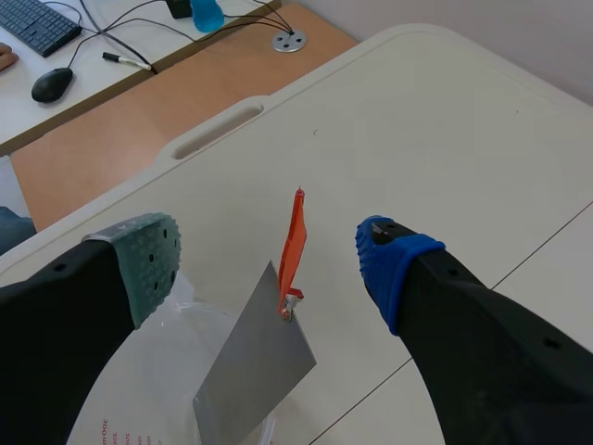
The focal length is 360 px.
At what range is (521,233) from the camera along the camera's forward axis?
276mm

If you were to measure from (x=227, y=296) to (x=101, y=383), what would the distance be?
10.7cm

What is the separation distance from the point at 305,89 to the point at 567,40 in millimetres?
330

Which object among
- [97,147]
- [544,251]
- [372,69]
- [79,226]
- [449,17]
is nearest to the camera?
[544,251]

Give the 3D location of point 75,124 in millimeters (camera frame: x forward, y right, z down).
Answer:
(717, -452, -191)

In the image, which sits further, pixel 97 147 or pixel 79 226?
pixel 97 147

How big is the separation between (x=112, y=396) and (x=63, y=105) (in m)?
0.700

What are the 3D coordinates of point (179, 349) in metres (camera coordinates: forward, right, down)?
(0.263, -0.089, 0.094)

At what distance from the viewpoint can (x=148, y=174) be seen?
34.2 centimetres

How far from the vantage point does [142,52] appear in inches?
31.16

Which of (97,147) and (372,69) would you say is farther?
(97,147)

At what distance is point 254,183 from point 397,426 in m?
0.218

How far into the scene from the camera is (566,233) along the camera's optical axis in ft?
0.889

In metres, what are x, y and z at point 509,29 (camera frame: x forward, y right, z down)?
(0.477, 0.277, -0.255)

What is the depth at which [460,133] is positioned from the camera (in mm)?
328

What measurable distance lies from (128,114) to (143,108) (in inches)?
1.21

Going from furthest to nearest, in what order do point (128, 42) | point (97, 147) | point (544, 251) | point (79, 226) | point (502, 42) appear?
point (128, 42) → point (97, 147) → point (502, 42) → point (79, 226) → point (544, 251)

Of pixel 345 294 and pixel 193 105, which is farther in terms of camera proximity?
pixel 193 105

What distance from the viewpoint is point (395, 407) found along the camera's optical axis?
230 millimetres

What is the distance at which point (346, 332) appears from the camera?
10.09 inches

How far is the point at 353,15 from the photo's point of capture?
0.706 m

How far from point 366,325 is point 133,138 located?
1.969ft

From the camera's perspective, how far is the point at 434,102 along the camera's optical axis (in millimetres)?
350
